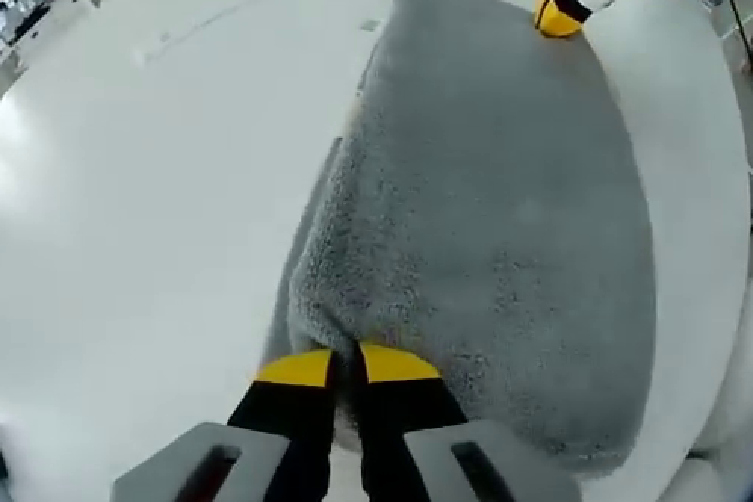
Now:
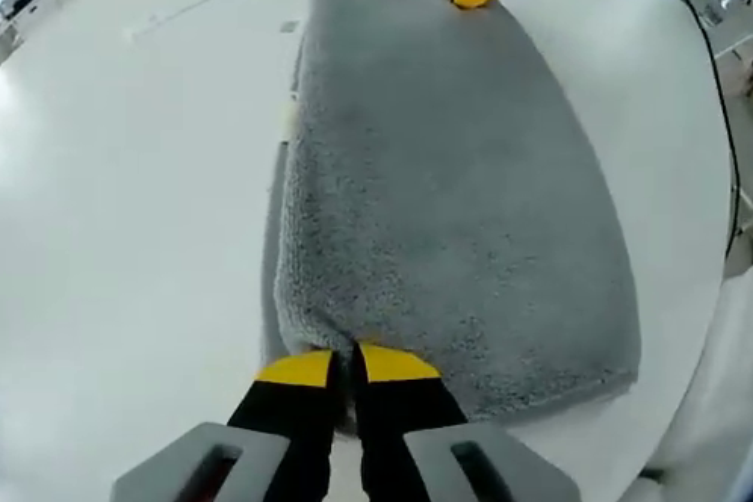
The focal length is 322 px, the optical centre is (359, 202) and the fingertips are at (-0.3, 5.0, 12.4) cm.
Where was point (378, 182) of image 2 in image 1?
[421, 194]
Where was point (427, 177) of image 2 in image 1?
[472, 199]
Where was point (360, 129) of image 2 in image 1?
[416, 139]
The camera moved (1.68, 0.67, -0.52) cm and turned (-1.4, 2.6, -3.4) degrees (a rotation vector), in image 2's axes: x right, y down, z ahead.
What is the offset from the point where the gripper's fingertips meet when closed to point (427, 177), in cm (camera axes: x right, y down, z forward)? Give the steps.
In image 1: (472, 199)
Lens distortion: too large to triangulate
Depth ≈ 14.9 cm
Right of the camera = (x - centre x) * depth / focal length = (427 - 359) * 14.9 / 322 = 3.1 cm
Down from the camera = (y - centre y) * depth / focal length = (177 - 202) * 14.9 / 322 = -1.2 cm
From the fingertips = (right, down, depth) - fingertips = (3.1, -1.2, 14.9) - (-0.3, 5.0, 12.4) = (3.4, -6.2, 2.5) cm
Is that point where the fingertips would close? no
